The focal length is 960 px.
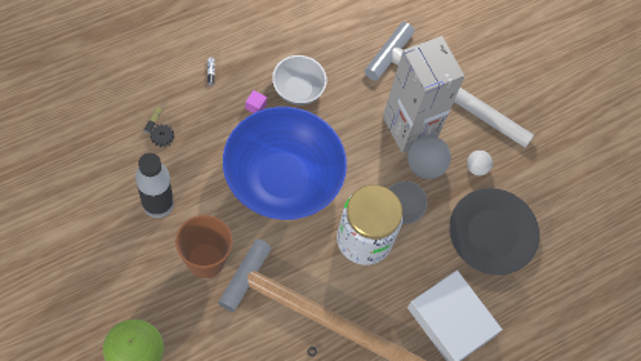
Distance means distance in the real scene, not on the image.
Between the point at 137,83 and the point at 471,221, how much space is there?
56.0 cm

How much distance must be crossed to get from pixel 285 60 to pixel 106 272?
1.402 ft

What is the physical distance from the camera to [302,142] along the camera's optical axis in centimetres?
149.5

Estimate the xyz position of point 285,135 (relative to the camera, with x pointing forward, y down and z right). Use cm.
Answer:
(149.5, -6.8, -5.4)

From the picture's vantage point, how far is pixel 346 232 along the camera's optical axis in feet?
4.469

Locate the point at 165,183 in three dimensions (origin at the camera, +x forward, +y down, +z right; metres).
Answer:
(1.349, 0.005, -0.214)

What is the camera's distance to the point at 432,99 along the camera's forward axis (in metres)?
1.367

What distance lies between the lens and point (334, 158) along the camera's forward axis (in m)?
1.468

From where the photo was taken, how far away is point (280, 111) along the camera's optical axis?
1.473m

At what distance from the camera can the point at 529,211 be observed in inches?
58.09

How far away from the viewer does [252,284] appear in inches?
54.63

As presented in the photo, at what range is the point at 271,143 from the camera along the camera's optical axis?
4.899 feet

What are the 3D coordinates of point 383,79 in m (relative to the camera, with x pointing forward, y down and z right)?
(1.565, -0.164, 0.102)

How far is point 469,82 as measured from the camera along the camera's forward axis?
1577 mm

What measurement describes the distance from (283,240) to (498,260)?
328 mm
